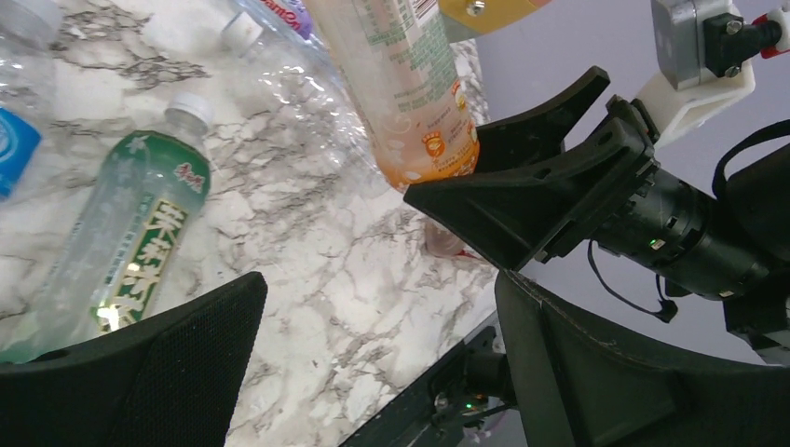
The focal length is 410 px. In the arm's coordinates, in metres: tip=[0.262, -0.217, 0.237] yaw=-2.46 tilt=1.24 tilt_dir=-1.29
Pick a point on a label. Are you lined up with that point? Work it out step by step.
Label: pixel (20, 137)
Going straight down, the gripper lands at: (150, 290)
Offset right in the picture ~ -0.087 m
Offset up in the picture ~ 0.077 m
Picture right, in the arm's axes = (cos(yaw), sin(yaw)) = (cos(-2.46), sin(-2.46)) = (-0.777, -0.630)
Picture up, in the arm's axes = (-sin(yaw), cos(yaw)) = (0.630, -0.777)
Move = offset right * picture right + offset up * picture up = -0.087 * (-0.777, -0.630) + 0.077 * (0.630, -0.777) = (0.116, -0.005) m
Goal = tip + move = (0.262, -0.217) + (0.116, -0.005) = (0.378, -0.222) m
Length of the move = sqrt(0.116**2 + (-0.005)**2) = 0.116 m
Lined up (within 0.02 m)? 0.116 >= 0.02, so no
